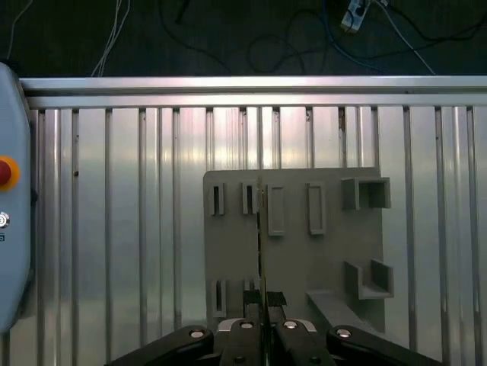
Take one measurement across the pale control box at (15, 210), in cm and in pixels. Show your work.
Physical span ≈ 26.7 cm
Edge pixels: (15, 75), (15, 316)
Span in pixels = 316 - 75 = 241 px
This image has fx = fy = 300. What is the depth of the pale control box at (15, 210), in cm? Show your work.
Depth = focal length × physical span / span in pixels = 300 × 26.7 / 241 = 33.2 cm
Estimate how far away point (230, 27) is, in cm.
120.3
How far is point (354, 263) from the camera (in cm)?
34.7
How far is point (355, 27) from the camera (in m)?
1.20
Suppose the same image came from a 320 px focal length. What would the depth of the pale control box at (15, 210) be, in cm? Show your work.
Depth = focal length × physical span / span in pixels = 320 × 26.7 / 241 = 35.5 cm
